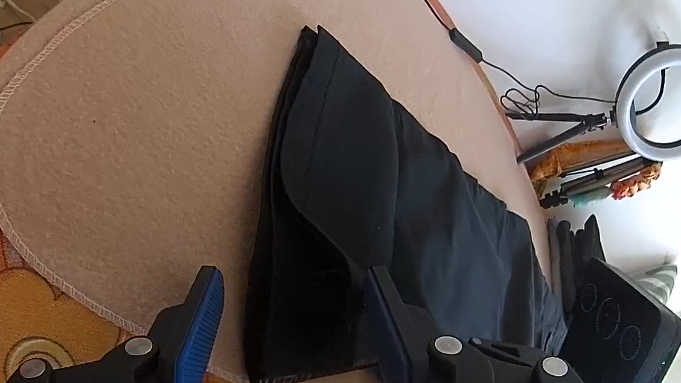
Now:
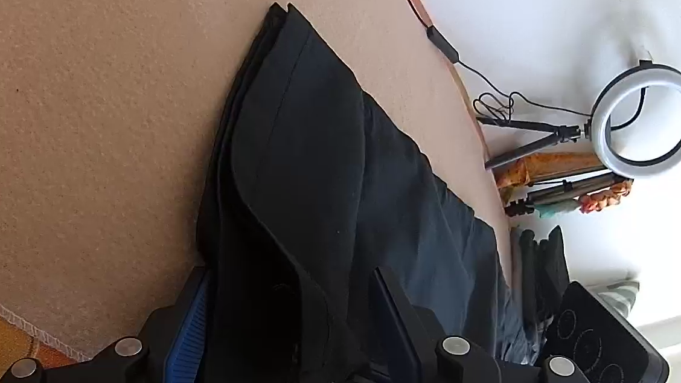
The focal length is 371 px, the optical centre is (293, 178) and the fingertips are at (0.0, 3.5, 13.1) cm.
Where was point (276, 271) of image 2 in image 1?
[327, 262]
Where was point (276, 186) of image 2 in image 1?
[321, 190]
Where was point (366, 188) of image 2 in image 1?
[401, 188]
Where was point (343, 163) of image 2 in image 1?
[379, 166]
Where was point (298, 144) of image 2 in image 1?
[338, 152]
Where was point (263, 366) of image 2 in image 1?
[314, 349]
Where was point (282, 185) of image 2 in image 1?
[327, 189]
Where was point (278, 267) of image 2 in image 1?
[329, 259]
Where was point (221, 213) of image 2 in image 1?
[273, 216]
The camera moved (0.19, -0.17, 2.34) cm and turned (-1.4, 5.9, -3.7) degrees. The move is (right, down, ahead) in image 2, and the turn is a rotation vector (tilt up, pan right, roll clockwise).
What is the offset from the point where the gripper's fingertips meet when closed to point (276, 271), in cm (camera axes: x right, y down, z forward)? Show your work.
Same point in image 1: (327, 262)
Lens distortion: small
Corrected for the turn = (327, 262) rotated by (1.4, -5.9, 3.7) degrees = (284, 253)
Parallax in y = 253 - 271 = -18 px
Pixels from centre = 253 - 178 = 75 px
Depth = (focal length * move down - pixels from centre * move ahead) / parallax = (371 * (-0.17) - 75 * 2.34) / (-18) = (-63.07 - 175.5) / (-18) = -238.57 / (-18) = 13.3 cm
Right of the camera = (x - centre x) * depth / focal length = (276 - 293) * 13.3 / 371 = -0.6 cm
Down from the camera = (y - centre y) * depth / focal length = (271 - 178) * 13.3 / 371 = 3.3 cm
From the fingertips = (right, down, depth) - fingertips = (-0.6, 3.3, 13.3) - (0.0, 3.5, 13.1) = (-0.6, -0.2, 0.2) cm
Between the fingers? yes
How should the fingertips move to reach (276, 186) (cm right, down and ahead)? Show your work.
Same point in image 1: (321, 190)
Lens distortion: small
Corrected for the turn = (321, 190) rotated by (1.4, -5.9, 3.7) degrees = (282, 181)
Parallax in x = 282 - 276 = 6 px, too small to triangulate
Depth by eye: about 15.4 cm
Right of the camera = (x - centre x) * depth / focal length = (276 - 293) * 15.4 / 371 = -0.7 cm
Down from the camera = (y - centre y) * depth / focal length = (186 - 178) * 15.4 / 371 = 0.3 cm
From the fingertips = (right, down, depth) - fingertips = (-0.7, 0.3, 15.4) - (0.0, 3.5, 13.1) = (-0.7, -3.2, 2.3) cm
Between the fingers? no
